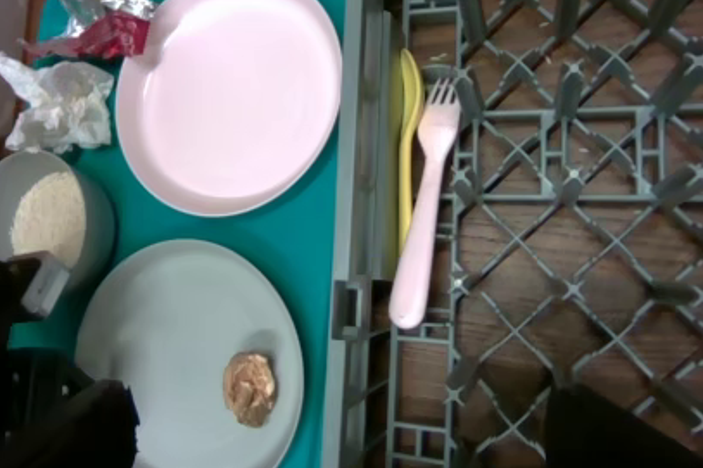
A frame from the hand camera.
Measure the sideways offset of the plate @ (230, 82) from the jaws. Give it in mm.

left by 85mm

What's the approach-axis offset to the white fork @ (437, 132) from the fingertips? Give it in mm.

256mm

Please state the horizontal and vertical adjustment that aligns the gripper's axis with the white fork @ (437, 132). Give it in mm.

right by 58mm; down by 29mm

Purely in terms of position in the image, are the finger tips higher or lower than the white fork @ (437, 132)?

lower

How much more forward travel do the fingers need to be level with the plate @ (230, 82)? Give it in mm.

354mm

